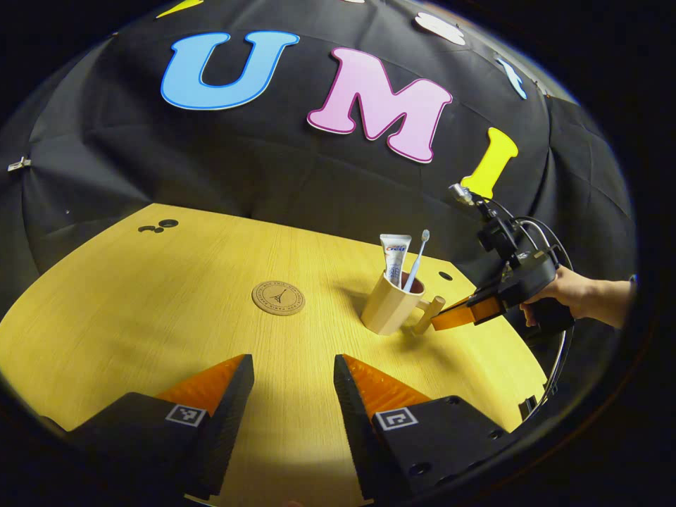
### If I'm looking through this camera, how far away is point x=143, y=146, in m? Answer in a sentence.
The estimated depth of point x=143, y=146 from the camera is 0.364 m.

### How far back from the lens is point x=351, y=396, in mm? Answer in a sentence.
Point x=351, y=396 appears at a camera distance of 93 mm.

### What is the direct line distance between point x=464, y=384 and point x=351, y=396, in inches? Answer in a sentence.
Point x=464, y=384 and point x=351, y=396 are 12.7 in apart.

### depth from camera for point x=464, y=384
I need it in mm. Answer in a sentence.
Measured from the camera, point x=464, y=384 is 273 mm away.

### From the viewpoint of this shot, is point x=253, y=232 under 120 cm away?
Yes.

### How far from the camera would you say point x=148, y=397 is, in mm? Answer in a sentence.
The distance between the lens and point x=148, y=397 is 52 mm.

